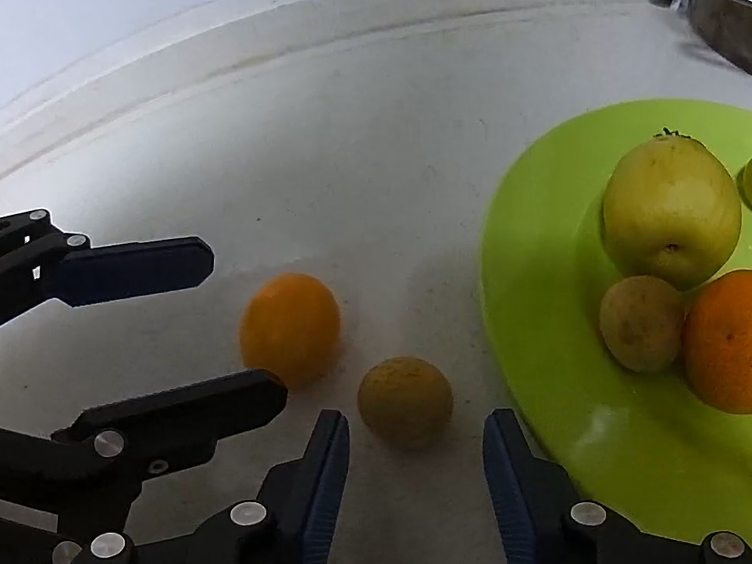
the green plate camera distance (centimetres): 9.9
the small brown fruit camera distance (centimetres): 12.6
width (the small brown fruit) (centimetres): 2.7
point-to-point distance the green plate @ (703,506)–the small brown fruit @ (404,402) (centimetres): 8.6
